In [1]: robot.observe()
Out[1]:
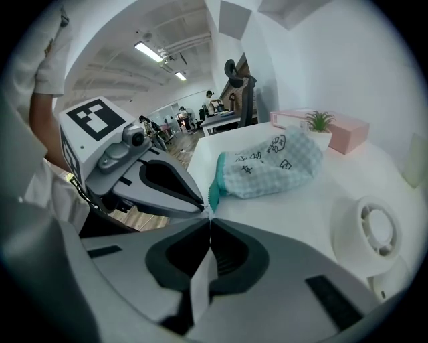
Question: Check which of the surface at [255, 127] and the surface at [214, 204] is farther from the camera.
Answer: surface at [255, 127]

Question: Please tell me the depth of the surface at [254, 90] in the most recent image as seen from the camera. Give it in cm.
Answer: 72.4

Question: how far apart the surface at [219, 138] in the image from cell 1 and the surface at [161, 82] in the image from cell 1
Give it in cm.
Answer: 491.3

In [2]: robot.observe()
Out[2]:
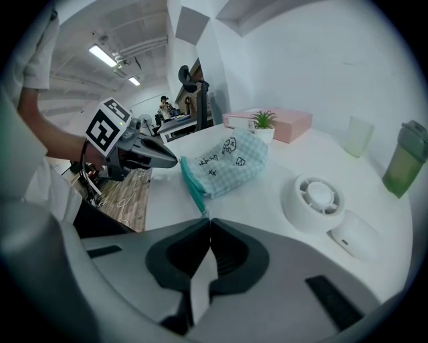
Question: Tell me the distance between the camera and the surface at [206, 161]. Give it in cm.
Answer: 19.9

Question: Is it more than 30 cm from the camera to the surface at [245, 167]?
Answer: No.

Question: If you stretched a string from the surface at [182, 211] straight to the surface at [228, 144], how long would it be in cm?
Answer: 15.0

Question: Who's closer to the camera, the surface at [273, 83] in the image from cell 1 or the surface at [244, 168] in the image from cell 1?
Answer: surface at [244, 168] in the image from cell 1

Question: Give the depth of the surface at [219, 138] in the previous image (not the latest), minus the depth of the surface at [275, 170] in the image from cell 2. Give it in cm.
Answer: 22.5

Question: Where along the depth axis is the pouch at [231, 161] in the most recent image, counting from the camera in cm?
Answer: 19.5

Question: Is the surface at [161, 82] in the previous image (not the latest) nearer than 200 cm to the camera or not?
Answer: No.

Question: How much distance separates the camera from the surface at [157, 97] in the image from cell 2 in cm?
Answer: 323.4

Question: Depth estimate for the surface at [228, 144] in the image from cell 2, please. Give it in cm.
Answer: 19.9

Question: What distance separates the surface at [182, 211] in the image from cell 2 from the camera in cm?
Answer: 15.5

